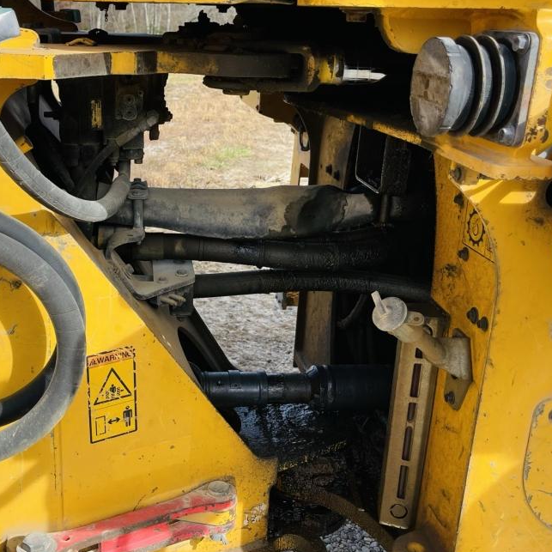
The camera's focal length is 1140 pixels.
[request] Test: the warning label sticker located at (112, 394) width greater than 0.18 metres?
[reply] No.
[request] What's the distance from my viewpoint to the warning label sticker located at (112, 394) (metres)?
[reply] It's roughly 1.956 metres from the lens.
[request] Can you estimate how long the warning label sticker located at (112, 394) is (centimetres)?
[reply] 15.3 centimetres, roughly.
